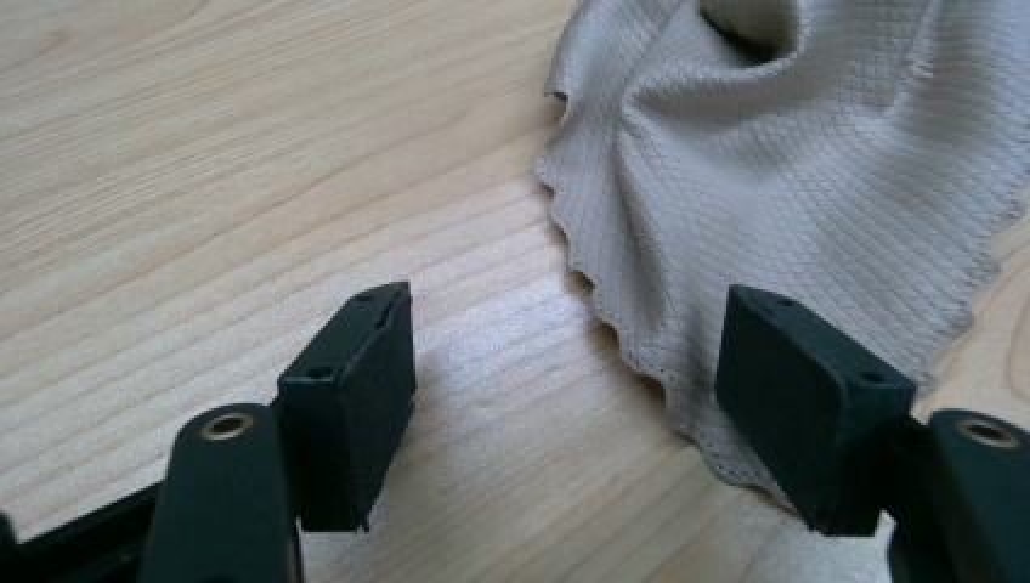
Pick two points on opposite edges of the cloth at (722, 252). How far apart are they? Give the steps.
Real size ≈ 8.4 cm
Opposite edges: (569, 252), (987, 252)
Size in pixels = 987 - 569 = 418 px
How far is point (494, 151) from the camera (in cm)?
14.0
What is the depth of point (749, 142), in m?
0.127
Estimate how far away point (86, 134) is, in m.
0.143
